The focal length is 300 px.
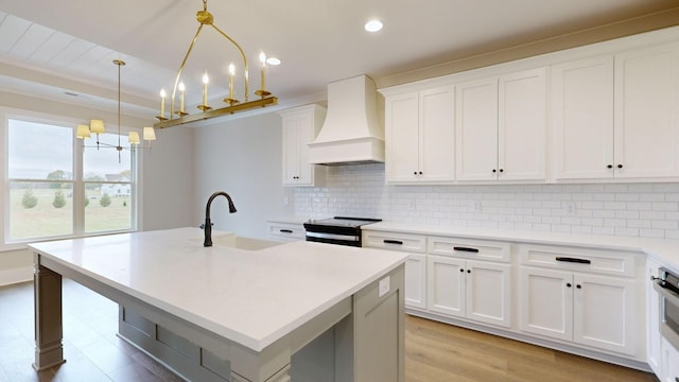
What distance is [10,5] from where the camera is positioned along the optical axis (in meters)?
2.16

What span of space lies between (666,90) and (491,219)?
1.61 m

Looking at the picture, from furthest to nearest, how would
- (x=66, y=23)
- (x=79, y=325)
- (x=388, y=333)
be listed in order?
(x=79, y=325)
(x=66, y=23)
(x=388, y=333)

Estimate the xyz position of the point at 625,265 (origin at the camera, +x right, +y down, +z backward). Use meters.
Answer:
(2.06, 0.54, -2.13)

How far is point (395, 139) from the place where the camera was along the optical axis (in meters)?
3.38

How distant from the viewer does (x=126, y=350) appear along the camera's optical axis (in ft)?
7.93

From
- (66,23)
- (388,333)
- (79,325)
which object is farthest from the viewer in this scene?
(79,325)

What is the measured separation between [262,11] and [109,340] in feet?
10.0

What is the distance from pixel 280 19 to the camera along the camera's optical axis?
2.43 meters

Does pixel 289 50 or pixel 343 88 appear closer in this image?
pixel 289 50

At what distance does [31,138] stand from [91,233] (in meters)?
1.61

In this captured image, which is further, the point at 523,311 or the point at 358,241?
the point at 358,241

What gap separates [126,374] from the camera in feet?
6.98

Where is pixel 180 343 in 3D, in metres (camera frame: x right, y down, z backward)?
(-1.10, 1.06, -2.05)

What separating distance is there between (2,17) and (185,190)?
3666 millimetres

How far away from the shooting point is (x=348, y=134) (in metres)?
3.51

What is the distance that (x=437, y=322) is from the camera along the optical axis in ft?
9.68

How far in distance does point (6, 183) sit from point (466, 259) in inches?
232

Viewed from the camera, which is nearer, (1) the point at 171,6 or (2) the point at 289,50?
(1) the point at 171,6

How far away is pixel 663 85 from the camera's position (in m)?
2.18

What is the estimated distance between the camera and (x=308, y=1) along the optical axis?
220 cm

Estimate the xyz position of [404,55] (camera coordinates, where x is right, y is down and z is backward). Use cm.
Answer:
(68, -141, -308)

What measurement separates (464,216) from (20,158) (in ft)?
19.7
